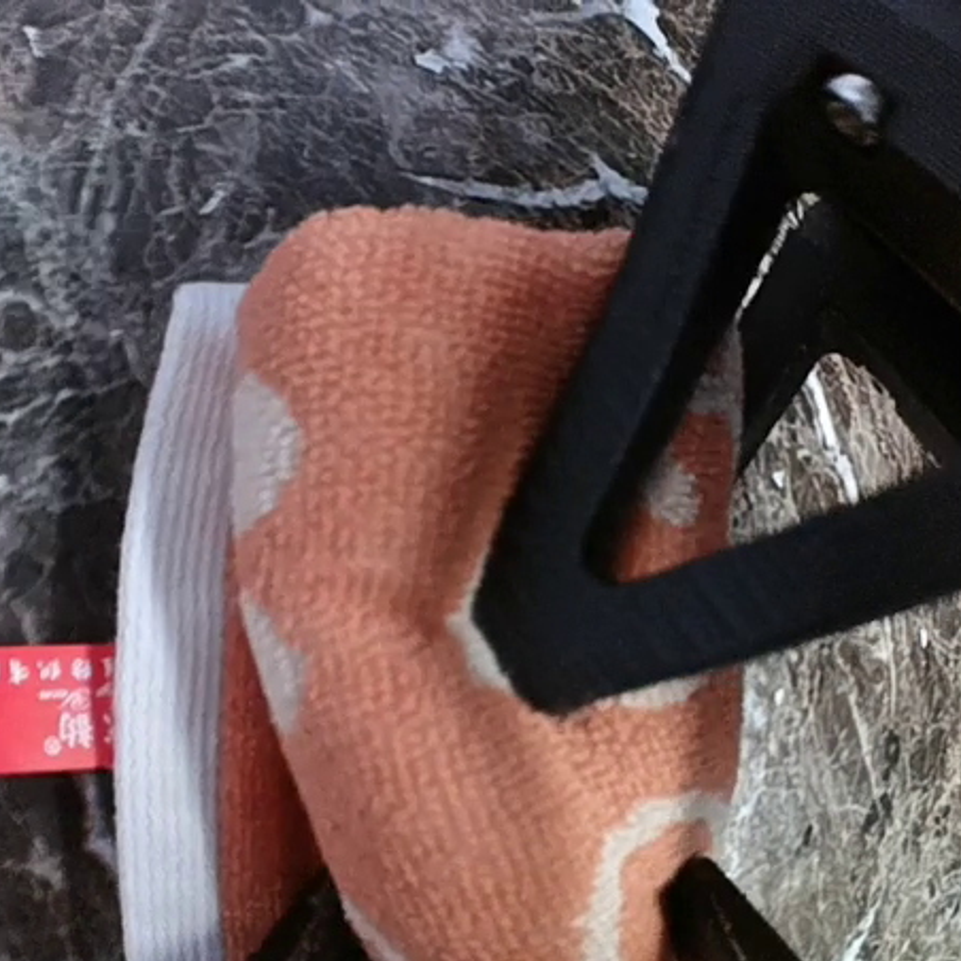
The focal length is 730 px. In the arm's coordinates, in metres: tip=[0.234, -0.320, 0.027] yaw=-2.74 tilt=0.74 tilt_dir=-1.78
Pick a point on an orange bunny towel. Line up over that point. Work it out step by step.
Orange bunny towel: pixel (500, 840)
Where the gripper would land: (516, 899)
Error right in the image: about -0.017 m
Error up in the image: about 0.019 m
Image right, in the arm's axes = (cos(yaw), sin(yaw)) = (cos(-2.74), sin(-2.74)) = (-0.920, -0.391)
Image up, in the arm's axes = (-sin(yaw), cos(yaw)) = (0.391, -0.920)
Move = error right * image right + error up * image up = -0.017 * (-0.920, -0.391) + 0.019 * (0.391, -0.920) = (0.023, -0.011) m
New position = tip + move = (0.234, -0.320) + (0.023, -0.011) = (0.257, -0.331) m
Length of the move = sqrt(0.023^2 + (-0.011)^2) = 0.025 m
Lined up already (within 0.02 m)? 0.025 >= 0.02, so no
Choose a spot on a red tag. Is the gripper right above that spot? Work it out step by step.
Red tag: pixel (18, 711)
Where the gripper would land: (516, 899)
Error right in the image: about -0.066 m
Error up in the image: about 0.027 m
Image right, in the arm's axes = (cos(yaw), sin(yaw)) = (cos(-2.74), sin(-2.74)) = (-0.920, -0.391)
Image up, in the arm's axes = (-sin(yaw), cos(yaw)) = (0.391, -0.920)
Move = error right * image right + error up * image up = -0.066 * (-0.920, -0.391) + 0.027 * (0.391, -0.920) = (0.071, 0.001) m
New position = tip + move = (0.234, -0.320) + (0.071, 0.001) = (0.305, -0.319) m
Length of the move = sqrt(0.071^2 + 0.001^2) = 0.071 m
Lined up (within 0.02 m)? 0.071 >= 0.02, so no
